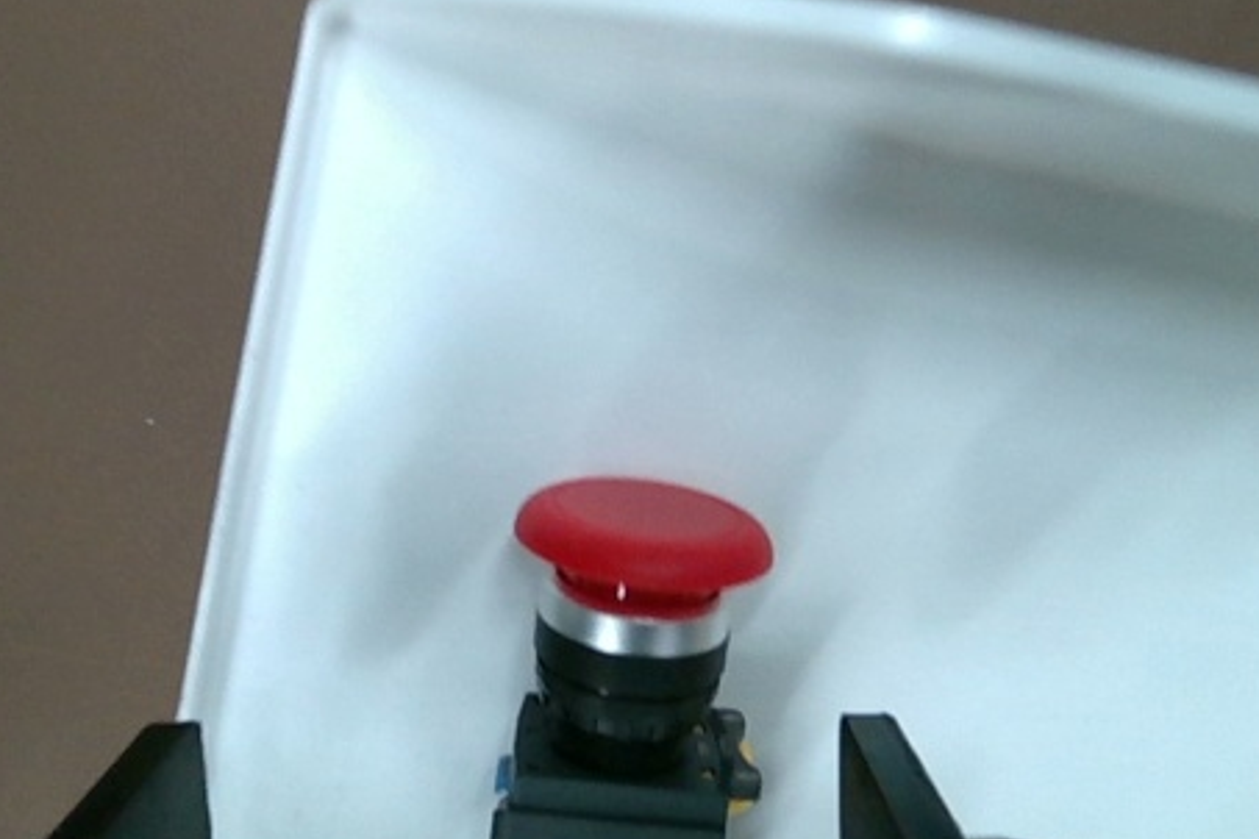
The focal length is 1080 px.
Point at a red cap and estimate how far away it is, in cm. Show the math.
Pixel: (637, 548)
Edge pixels: (517, 534), (771, 562)
Size in pixels = √((771 - 517)² + (562 - 534)²) = 256 px
Actual size ≈ 4.8 cm
Distance from the camera = focal length × actual size / size in pixels = 1080 × 4.8 / 256 = 20.2 cm
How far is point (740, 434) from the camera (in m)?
0.237
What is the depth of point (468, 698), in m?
0.248
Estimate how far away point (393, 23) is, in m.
0.211
